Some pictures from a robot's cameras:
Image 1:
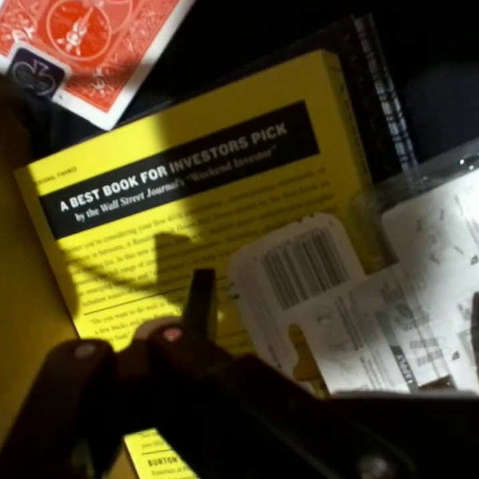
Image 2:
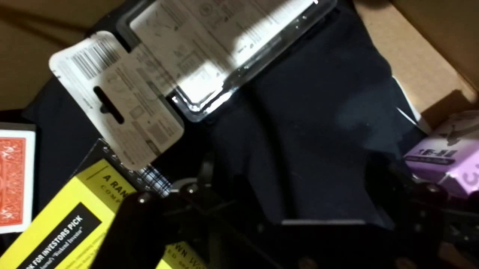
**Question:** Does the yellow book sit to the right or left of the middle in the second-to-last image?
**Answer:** Left.

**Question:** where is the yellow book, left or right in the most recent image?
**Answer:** Left.

